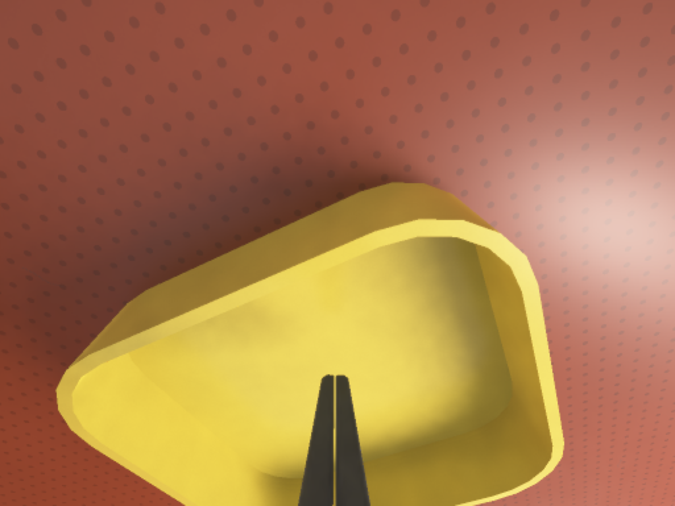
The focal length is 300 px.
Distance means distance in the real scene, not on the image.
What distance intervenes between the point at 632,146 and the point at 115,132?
191mm

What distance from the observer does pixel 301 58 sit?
0.319 ft

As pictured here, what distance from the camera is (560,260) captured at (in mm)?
139

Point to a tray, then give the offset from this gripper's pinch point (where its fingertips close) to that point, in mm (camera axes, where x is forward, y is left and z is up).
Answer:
(352, 319), offset (15, -9, 23)

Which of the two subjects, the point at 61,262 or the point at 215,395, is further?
the point at 215,395

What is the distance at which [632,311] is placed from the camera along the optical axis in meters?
0.156

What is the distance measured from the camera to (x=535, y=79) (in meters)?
0.103

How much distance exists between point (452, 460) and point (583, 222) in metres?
0.159

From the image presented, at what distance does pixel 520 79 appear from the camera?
0.337 feet

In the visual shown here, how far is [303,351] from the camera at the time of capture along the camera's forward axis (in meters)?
0.156

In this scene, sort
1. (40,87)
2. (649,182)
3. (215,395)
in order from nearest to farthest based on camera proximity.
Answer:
(40,87)
(649,182)
(215,395)

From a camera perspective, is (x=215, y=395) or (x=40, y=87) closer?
(x=40, y=87)

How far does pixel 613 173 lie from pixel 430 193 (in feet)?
0.258

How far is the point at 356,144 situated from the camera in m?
0.111

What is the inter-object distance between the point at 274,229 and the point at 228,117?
0.146ft

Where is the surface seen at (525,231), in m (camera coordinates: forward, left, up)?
(0.131, -0.082, 0.009)

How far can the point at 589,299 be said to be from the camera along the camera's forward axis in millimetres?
151

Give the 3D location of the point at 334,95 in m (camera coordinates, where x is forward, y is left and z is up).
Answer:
(0.103, 0.001, 0.054)
